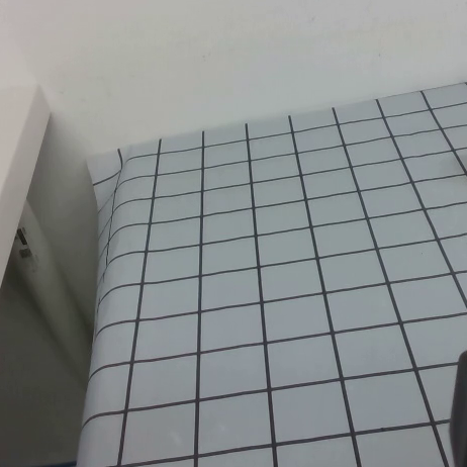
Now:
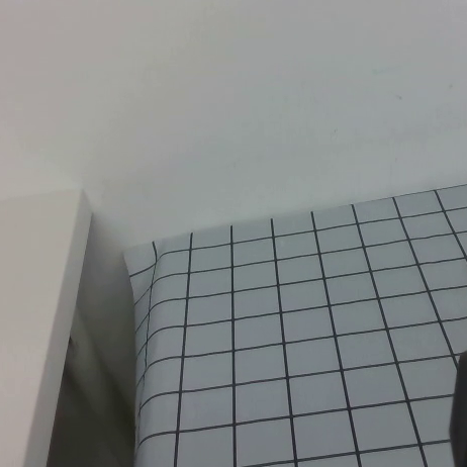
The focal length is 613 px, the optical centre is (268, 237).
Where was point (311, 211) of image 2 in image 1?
[289, 115]
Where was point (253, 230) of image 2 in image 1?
[226, 136]
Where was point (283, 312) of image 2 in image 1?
[256, 208]
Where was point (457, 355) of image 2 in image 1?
[442, 239]
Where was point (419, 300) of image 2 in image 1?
[403, 191]
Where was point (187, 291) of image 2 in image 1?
[153, 197]
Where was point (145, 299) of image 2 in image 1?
[108, 206]
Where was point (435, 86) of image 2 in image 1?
out of view
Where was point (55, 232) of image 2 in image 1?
[6, 124]
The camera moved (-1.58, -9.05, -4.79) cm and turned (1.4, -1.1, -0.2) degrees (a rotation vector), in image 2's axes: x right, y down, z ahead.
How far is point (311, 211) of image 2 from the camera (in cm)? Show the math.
Match in image 1: (289, 115)
Lens distortion: small
Corrected for the turn = (289, 115) rotated by (-1.4, 1.1, 0.2) degrees = (301, 130)
Disparity in y = 130 - 211 = -81 px
Pixels from centre = 130 - 237 = -107 px
Depth = (focal length * move down - pixels from centre * move ahead) / disparity = (613 * (-9.05) - (-107) * (-4.79)) / (-81) = (-5547.65 - 512.53) / (-81) = -6060.18 / (-81) = 74.8 cm
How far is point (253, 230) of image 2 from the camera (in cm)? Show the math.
Match in image 1: (226, 136)
Lens distortion: small
Corrected for the turn = (226, 136) rotated by (-1.4, 1.1, 0.2) degrees = (238, 151)
Disparity in y = 151 - 230 = -79 px
Pixels from centre = 151 - 237 = -86 px
Depth = (focal length * move down - pixels from centre * move ahead) / disparity = (613 * (-9.05) - (-86) * (-4.79)) / (-79) = (-5547.65 - 411.94) / (-79) = -5959.59 / (-79) = 75.4 cm
